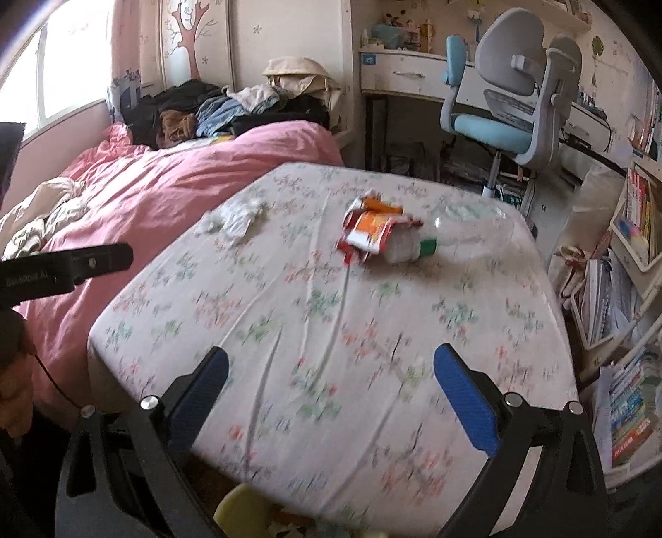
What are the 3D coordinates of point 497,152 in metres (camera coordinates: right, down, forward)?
(0.585, -0.438, 0.671)

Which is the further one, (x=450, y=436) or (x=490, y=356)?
(x=490, y=356)

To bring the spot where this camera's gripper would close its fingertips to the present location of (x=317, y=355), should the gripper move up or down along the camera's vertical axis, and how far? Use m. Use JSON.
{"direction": "down", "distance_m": 0.021}

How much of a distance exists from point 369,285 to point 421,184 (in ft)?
0.889

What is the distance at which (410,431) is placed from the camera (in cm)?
13.6

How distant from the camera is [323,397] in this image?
0.519 ft

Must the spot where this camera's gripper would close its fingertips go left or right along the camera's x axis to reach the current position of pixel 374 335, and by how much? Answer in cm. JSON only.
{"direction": "right", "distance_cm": 3.3}

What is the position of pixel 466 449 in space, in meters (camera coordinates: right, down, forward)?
(0.088, 0.110, 0.119)

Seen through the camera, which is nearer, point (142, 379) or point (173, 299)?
point (142, 379)

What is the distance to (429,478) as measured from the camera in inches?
4.29

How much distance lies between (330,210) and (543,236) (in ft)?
2.948

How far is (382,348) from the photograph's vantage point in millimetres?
187

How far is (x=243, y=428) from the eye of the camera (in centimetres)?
13.8

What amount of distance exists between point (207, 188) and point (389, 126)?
1.346 metres

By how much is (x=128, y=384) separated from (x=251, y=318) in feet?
0.439

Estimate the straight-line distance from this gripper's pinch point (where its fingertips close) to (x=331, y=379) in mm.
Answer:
52

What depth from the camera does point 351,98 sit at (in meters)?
0.842

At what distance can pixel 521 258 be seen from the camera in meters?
0.260

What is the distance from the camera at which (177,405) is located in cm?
6.3

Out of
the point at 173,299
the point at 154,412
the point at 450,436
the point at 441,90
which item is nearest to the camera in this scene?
the point at 154,412

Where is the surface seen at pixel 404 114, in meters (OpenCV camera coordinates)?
(0.435, -0.972, 1.248)

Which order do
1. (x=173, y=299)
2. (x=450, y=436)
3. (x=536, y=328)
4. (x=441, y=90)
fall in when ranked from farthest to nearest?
(x=441, y=90), (x=173, y=299), (x=536, y=328), (x=450, y=436)

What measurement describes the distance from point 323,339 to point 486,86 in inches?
43.01

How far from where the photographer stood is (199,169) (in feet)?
1.314

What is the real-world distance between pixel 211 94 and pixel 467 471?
1377 millimetres

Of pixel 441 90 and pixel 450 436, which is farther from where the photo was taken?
pixel 441 90

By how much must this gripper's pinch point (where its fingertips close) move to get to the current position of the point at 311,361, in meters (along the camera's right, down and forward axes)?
(-0.015, 0.025, 0.050)
